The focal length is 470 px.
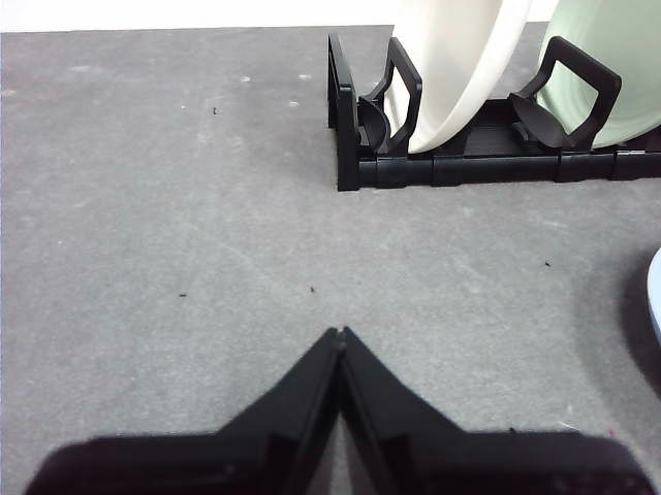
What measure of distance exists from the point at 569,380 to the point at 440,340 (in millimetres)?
62

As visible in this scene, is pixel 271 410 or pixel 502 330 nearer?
pixel 271 410

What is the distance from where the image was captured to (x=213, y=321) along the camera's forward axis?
0.250m

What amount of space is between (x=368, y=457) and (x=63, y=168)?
14.43 inches

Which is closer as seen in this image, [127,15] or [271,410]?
[271,410]

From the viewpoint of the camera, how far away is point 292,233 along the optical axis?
0.308 m

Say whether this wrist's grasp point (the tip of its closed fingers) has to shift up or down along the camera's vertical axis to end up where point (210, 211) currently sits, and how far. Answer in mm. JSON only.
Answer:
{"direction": "up", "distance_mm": 55}

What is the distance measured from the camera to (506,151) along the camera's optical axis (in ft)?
1.278

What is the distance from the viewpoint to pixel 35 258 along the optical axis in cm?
28.4

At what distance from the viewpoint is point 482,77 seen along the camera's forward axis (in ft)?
0.884

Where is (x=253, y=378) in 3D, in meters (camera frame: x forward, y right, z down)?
(0.224, -0.040, 0.062)

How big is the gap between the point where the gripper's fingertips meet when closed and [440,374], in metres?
0.120

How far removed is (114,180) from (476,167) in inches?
10.61

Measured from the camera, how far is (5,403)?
21.1cm

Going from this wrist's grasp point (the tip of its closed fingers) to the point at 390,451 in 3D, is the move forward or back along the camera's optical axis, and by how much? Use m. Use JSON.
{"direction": "back", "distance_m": 0.060}

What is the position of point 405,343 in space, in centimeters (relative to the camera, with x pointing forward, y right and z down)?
(24.2, 3.5, 4.9)

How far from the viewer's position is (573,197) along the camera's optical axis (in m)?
0.347

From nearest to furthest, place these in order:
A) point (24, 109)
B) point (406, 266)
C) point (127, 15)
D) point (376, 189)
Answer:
1. point (406, 266)
2. point (376, 189)
3. point (24, 109)
4. point (127, 15)

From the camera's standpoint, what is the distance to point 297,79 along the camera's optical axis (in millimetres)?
512

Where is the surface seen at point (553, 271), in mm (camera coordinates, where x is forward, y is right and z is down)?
(285, 130, 14)

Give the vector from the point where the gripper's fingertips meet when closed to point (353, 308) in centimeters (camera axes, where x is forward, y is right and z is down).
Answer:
(13.6, 0.8, 0.4)

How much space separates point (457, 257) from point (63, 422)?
0.736ft

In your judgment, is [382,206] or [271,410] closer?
[271,410]

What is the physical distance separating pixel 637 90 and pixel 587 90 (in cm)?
5.3

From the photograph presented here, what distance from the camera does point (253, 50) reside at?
1.902 feet

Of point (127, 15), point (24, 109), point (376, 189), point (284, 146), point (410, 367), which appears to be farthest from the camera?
point (127, 15)

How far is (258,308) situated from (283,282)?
0.024 meters
